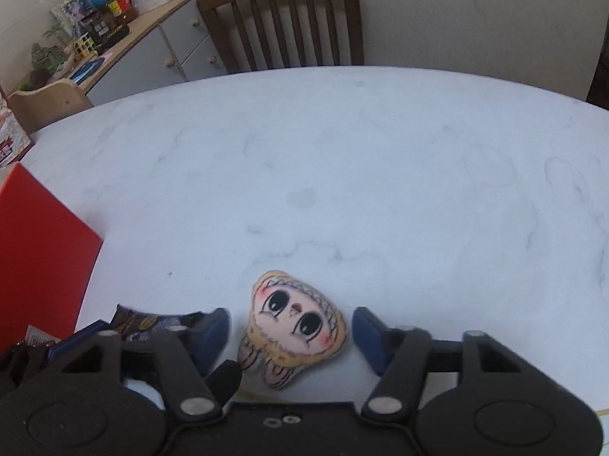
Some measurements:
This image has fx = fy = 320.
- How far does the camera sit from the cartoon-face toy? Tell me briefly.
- Estimated at 13.0 cm.
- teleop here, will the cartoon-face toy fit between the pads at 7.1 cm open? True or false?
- true
